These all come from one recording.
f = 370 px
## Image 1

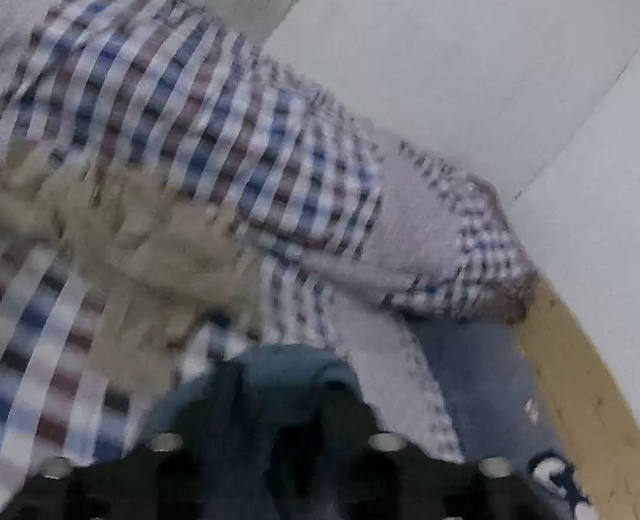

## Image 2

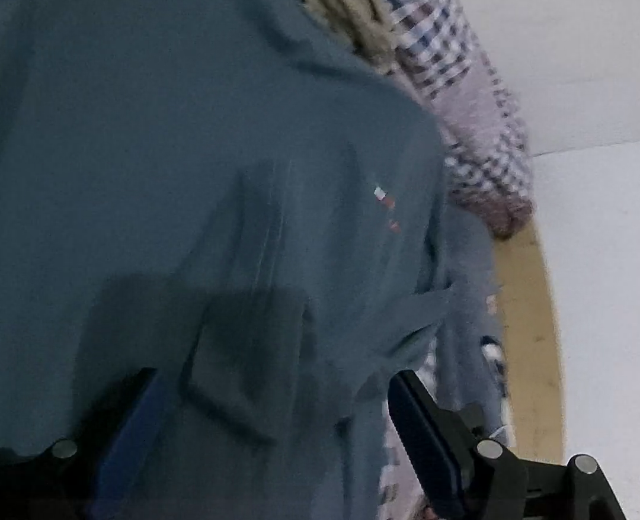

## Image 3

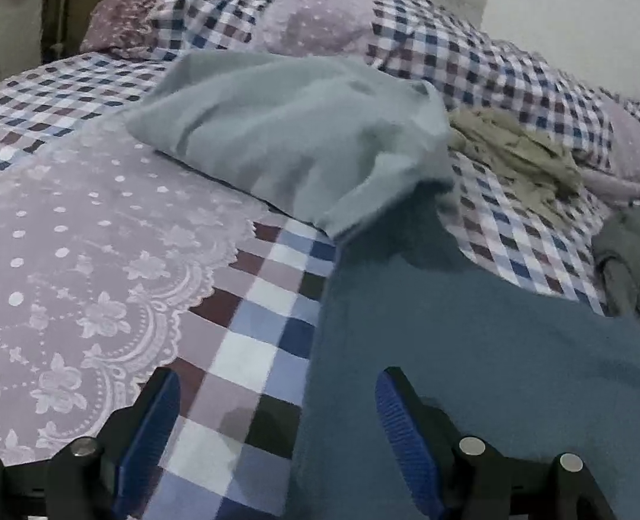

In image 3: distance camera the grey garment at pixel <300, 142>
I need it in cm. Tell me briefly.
25.6 cm from the camera.
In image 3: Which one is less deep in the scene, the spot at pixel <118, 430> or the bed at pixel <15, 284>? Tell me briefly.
The spot at pixel <118, 430> sits closer.
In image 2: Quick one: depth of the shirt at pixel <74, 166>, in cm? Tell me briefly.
Depth: 10.3 cm.
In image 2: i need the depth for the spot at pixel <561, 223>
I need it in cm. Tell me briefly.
That's 120.4 cm.
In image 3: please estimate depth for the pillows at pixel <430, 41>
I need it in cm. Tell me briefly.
About 62.1 cm.
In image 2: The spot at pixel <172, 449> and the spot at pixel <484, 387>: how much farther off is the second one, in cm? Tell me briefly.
Roughly 62.5 cm.
